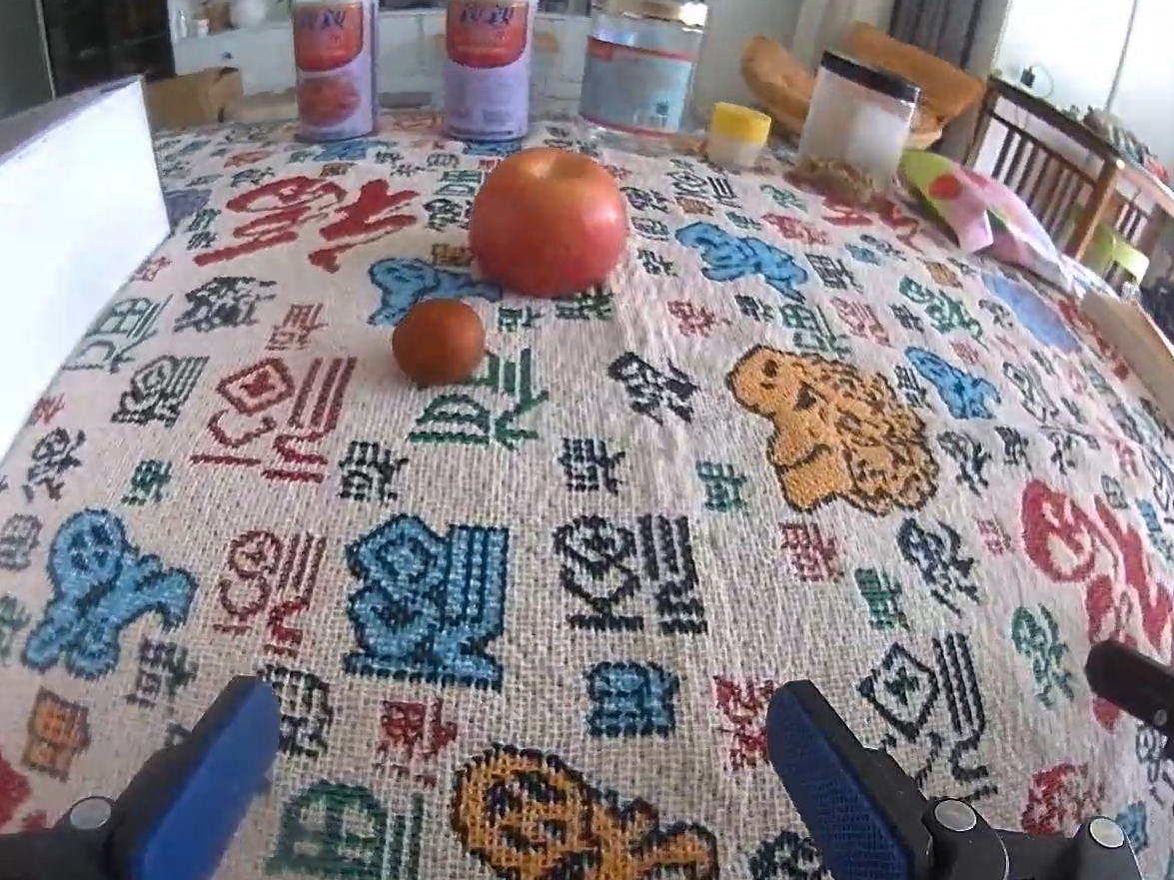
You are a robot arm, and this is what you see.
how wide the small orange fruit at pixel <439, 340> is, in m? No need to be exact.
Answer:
0.03 meters
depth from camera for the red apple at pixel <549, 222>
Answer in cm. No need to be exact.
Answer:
22 centimeters
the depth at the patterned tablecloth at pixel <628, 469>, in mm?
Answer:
195 millimeters
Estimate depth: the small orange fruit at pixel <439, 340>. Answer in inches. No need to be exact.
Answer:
8 inches
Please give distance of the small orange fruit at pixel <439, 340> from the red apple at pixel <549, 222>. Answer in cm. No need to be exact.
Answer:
7 centimeters
